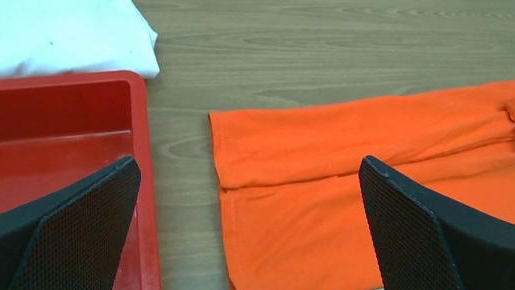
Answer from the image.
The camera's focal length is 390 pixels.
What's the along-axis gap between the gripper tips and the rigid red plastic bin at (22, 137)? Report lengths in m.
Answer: 0.151m
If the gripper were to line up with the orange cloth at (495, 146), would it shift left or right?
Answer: right
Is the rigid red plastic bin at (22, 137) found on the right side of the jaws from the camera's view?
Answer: no
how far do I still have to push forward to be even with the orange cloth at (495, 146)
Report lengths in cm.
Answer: 19.6cm
